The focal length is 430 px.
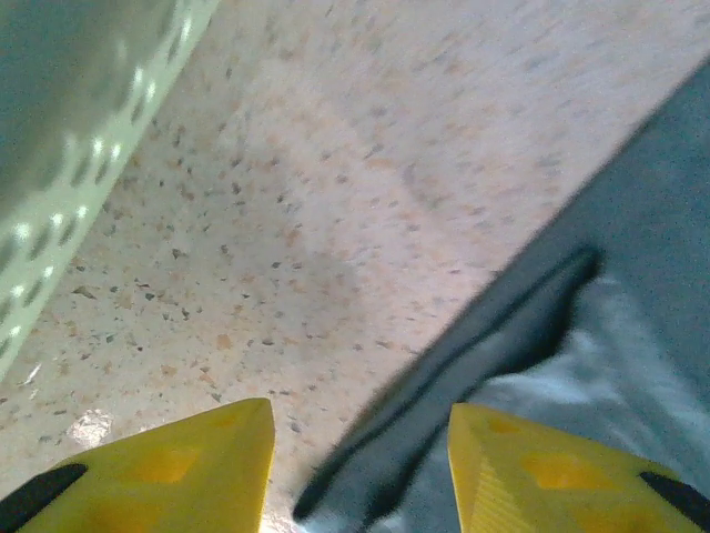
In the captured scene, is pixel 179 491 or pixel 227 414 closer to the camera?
pixel 179 491

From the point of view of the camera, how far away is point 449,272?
140mm

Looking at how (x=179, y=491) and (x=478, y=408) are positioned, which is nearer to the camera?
(x=179, y=491)

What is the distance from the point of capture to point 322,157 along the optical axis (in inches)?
4.85

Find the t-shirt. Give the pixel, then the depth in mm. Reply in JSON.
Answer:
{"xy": [521, 333], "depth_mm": 152}

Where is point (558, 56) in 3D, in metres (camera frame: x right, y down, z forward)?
(0.065, -0.067, 0.137)

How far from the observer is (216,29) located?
11.0cm

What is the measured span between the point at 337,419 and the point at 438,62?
4.50 inches

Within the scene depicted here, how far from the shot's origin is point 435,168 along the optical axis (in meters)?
0.133

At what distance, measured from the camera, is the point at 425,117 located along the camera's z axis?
0.129 m

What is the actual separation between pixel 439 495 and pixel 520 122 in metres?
0.132

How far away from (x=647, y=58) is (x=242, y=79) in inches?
5.31

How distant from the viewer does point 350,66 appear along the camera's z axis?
0.121 metres

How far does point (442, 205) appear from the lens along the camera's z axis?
136mm

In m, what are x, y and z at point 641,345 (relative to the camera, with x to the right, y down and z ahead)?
(0.113, 0.032, 0.169)

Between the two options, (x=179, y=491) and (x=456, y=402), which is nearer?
(x=179, y=491)

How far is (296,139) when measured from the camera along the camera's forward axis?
12.1 cm
